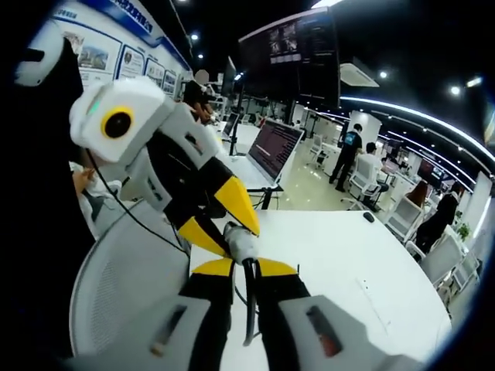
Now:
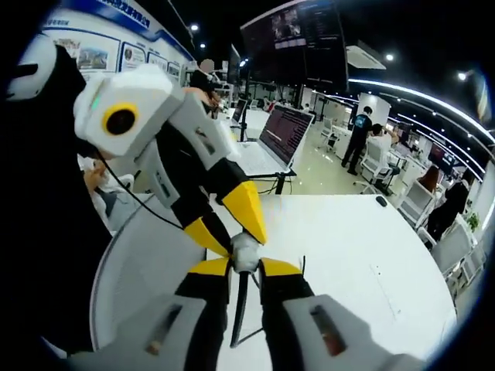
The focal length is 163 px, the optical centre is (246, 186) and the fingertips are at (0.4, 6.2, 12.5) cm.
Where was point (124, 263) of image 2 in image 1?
[105, 269]
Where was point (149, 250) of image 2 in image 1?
[132, 257]
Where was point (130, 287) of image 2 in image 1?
[111, 294]
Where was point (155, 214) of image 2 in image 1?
[139, 222]
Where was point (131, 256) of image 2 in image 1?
[113, 262]
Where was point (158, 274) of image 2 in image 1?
[140, 283]
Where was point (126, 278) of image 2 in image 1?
[107, 284]
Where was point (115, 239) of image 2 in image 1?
[98, 243]
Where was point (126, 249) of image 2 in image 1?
[108, 254]
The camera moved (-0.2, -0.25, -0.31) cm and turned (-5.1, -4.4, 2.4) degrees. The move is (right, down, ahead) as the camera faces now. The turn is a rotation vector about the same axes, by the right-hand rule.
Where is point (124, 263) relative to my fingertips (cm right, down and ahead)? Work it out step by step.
Same point in image 1: (105, 269)
Lens distortion: too large to triangulate
Depth ≈ 18.7 cm
Right of the camera ≈ -20.0 cm
Down from the camera ≈ 12.7 cm
From the fingertips = (right, down, depth) - fingertips = (-20.0, 12.7, 18.7) - (0.4, 6.2, 12.5) = (-20.4, 6.5, 6.2) cm
Between the fingers? no
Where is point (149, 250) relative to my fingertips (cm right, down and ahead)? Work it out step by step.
Same point in image 1: (132, 257)
Lens distortion: too large to triangulate
Depth ≈ 25.0 cm
Right of the camera ≈ -18.2 cm
Down from the camera ≈ 12.0 cm
From the fingertips = (right, down, depth) - fingertips = (-18.2, 12.0, 25.0) - (0.4, 6.2, 12.5) = (-18.6, 5.8, 12.5) cm
Between the fingers? no
